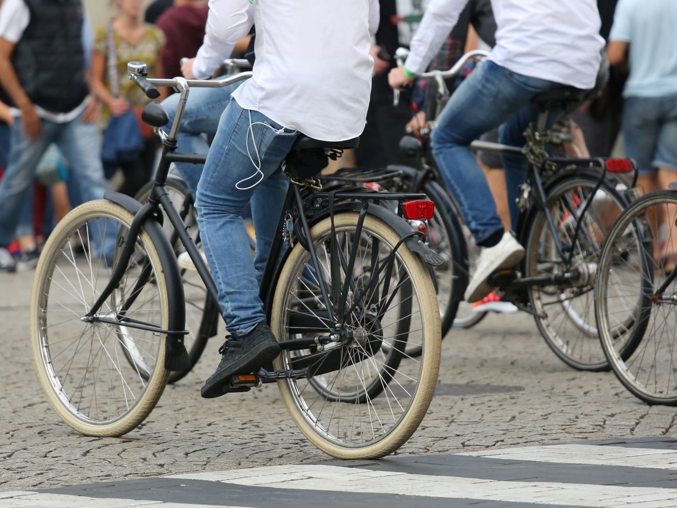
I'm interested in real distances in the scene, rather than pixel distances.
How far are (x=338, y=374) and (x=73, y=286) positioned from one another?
1467mm

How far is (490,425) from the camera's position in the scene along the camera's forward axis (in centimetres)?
1007

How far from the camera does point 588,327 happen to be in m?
13.4

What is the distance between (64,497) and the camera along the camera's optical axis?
25.4 ft

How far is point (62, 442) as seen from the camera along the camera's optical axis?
31.7 feet

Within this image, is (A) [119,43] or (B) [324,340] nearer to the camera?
(B) [324,340]

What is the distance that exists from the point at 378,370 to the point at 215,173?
0.84 m

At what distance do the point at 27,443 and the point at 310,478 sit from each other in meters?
1.68

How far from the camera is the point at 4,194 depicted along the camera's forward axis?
71.8 feet

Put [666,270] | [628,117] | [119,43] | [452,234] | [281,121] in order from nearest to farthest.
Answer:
1. [281,121]
2. [666,270]
3. [452,234]
4. [628,117]
5. [119,43]

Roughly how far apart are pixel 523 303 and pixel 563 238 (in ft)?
1.75

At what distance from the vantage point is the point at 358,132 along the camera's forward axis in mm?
9133

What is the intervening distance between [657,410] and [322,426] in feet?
6.47

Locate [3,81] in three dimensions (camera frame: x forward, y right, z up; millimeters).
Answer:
(21196, -2532, 1306)

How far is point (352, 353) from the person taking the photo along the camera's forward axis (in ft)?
29.4

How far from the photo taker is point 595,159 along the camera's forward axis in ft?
40.5

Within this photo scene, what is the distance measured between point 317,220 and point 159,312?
3.23 ft

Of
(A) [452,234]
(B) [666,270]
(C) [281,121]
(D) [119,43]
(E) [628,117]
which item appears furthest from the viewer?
(D) [119,43]

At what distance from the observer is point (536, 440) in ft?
31.0

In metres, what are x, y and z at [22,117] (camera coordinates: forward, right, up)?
(21.40, -2.42, 1.04)

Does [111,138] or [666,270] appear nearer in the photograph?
[666,270]

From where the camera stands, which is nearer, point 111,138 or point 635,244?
point 635,244

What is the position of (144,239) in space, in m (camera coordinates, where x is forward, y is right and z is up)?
(9.76, -0.68, 0.05)
